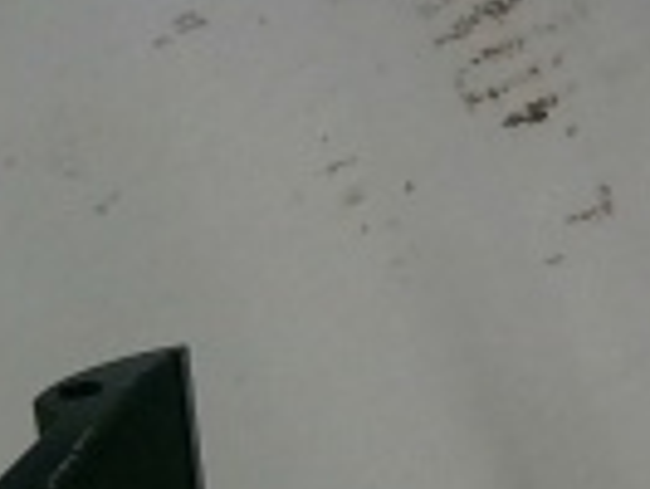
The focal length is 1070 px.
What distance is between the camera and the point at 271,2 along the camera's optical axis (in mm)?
321

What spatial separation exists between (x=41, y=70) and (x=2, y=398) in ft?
0.316

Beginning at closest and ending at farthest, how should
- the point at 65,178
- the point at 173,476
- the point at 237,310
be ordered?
1. the point at 173,476
2. the point at 237,310
3. the point at 65,178

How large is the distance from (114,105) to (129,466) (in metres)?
0.239

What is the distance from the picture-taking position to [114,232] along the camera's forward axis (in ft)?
0.994

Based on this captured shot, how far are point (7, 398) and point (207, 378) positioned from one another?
52mm

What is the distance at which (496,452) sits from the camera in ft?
0.852

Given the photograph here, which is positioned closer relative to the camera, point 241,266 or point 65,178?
point 241,266

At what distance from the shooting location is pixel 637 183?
279 mm

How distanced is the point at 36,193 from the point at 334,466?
115mm

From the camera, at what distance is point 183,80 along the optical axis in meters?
0.317

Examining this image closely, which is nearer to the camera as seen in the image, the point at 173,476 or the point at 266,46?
the point at 173,476

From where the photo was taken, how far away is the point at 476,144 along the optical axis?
0.292m

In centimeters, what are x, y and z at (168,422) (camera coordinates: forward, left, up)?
(9.8, 1.4, -1.6)

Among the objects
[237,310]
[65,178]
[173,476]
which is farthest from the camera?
[65,178]

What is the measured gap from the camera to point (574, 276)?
0.896 ft

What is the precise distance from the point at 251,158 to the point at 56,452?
0.224 meters

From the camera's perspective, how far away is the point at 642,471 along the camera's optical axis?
25.1cm

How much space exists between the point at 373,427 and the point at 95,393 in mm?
180

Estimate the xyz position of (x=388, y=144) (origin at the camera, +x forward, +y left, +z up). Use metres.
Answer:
(0.297, -0.018, 0.027)

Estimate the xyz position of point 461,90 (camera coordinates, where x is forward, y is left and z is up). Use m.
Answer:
(0.300, -0.039, 0.043)

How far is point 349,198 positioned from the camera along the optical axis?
11.56 inches

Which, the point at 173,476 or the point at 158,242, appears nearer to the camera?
the point at 173,476
